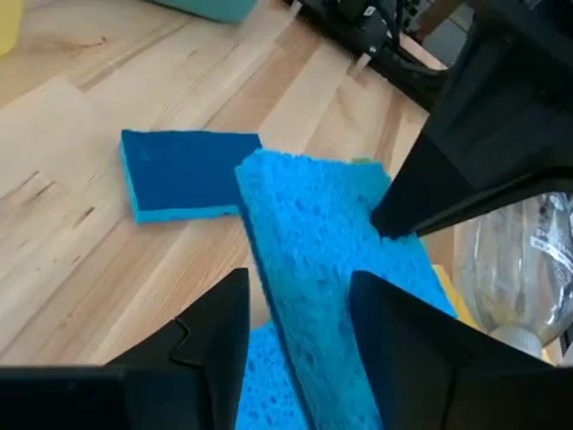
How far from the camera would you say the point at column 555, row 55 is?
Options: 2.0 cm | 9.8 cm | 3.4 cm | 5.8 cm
9.8 cm

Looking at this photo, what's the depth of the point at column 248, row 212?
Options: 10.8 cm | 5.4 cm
10.8 cm

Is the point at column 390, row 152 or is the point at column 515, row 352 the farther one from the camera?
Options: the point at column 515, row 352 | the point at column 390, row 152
the point at column 390, row 152

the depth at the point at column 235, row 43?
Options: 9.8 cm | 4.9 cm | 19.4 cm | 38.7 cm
38.7 cm

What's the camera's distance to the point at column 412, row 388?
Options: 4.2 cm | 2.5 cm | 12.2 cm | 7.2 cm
7.2 cm

